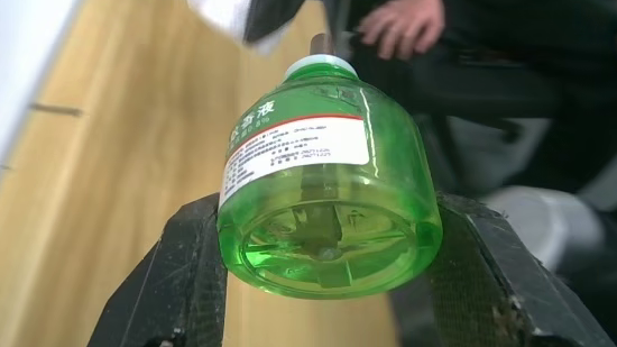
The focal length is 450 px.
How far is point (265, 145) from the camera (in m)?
0.080
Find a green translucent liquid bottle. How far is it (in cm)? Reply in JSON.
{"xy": [322, 192], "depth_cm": 7.2}
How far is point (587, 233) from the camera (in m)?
0.338
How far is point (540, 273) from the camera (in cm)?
6.3
